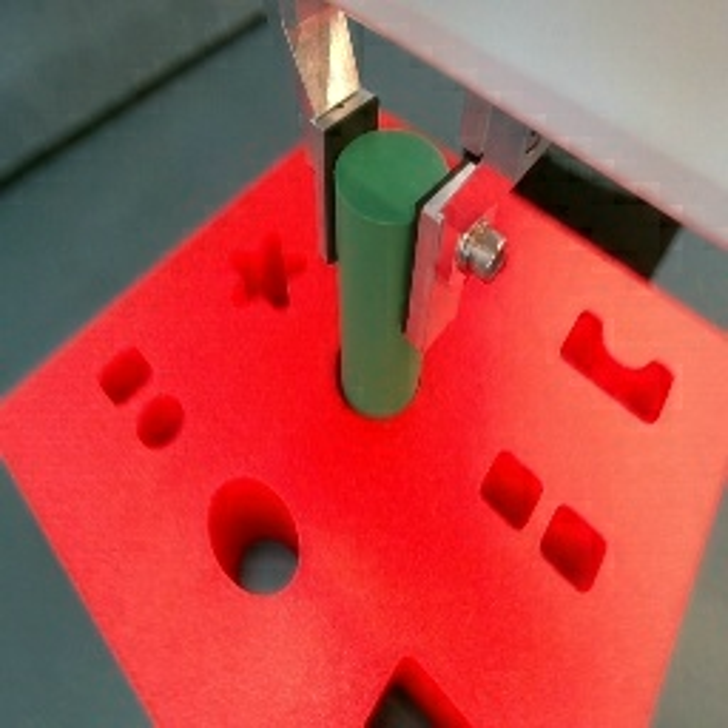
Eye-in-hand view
What depth does the camera see the point at column 408, row 81 at?
a. 93 millimetres
b. 365 millimetres
c. 184 millimetres
b.
Depth to the point at column 402, row 220, please.
a. 116 millimetres
b. 217 millimetres
a.
I'd like the distance from the camera to the point at column 629, row 561.
a. 77 millimetres
b. 39 millimetres
c. 20 millimetres
d. 149 millimetres
d.
What's farther from the viewpoint: the point at column 382, row 214 or the point at column 351, row 368?
a. the point at column 382, row 214
b. the point at column 351, row 368
b.
Along the viewing direction, how far away is the point at column 351, row 86?
a. 241 millimetres
b. 127 millimetres
b.
Q: distance between the point at column 382, row 214 and the point at column 408, row 81?
a. 137 millimetres
b. 291 millimetres
c. 1311 millimetres
d. 618 millimetres
b.
The point at column 351, row 368 and the point at column 402, row 220: distance?
a. 54 millimetres
b. 31 millimetres
a.
